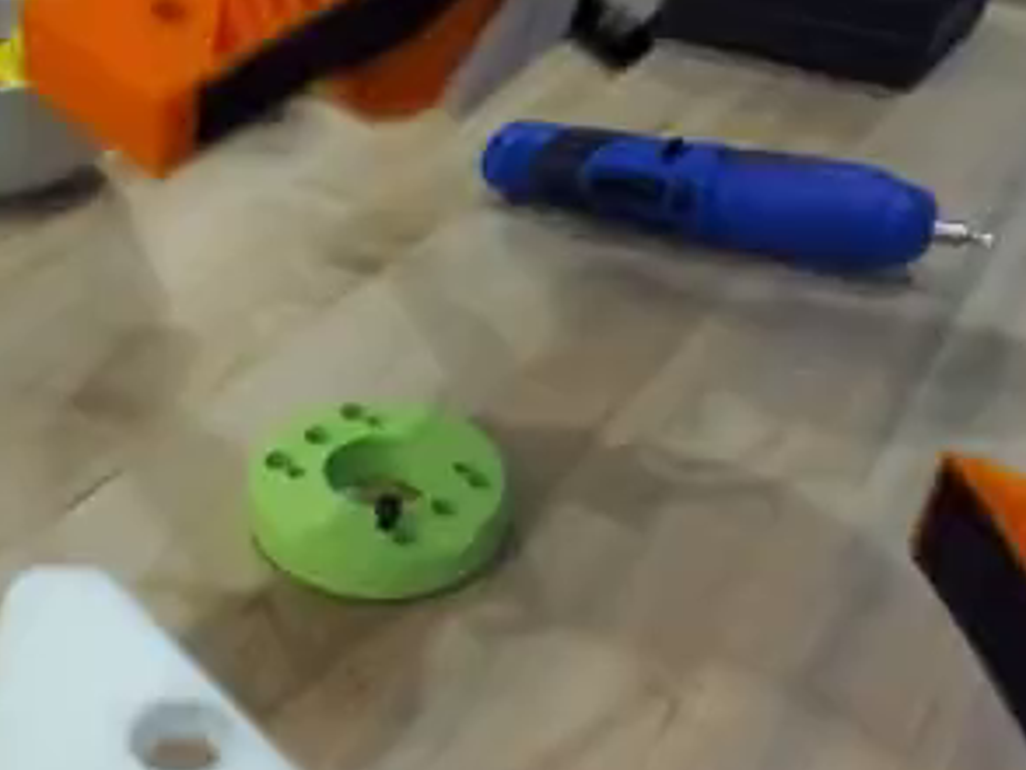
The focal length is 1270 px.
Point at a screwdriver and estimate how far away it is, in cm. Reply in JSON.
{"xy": [716, 187], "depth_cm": 57.3}
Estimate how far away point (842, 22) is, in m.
0.74
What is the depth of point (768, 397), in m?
0.50
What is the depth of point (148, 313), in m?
0.55
